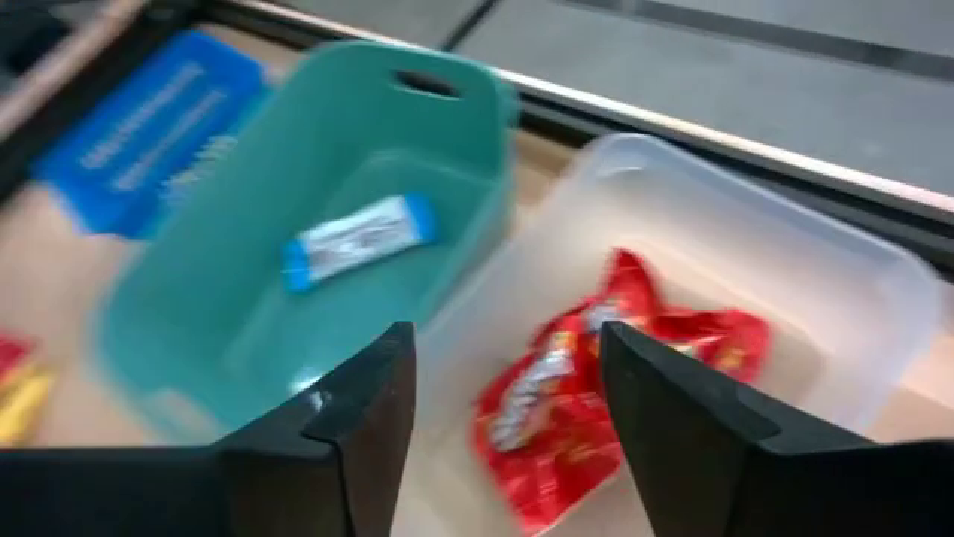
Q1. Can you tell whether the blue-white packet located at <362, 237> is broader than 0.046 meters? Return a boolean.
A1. false

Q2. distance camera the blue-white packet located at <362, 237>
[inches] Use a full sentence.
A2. Looking through the camera, the blue-white packet located at <362, 237> is about 11 inches away.

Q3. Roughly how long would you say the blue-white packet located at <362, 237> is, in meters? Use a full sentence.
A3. Judging from the image, the blue-white packet located at <362, 237> is about 0.09 meters long.

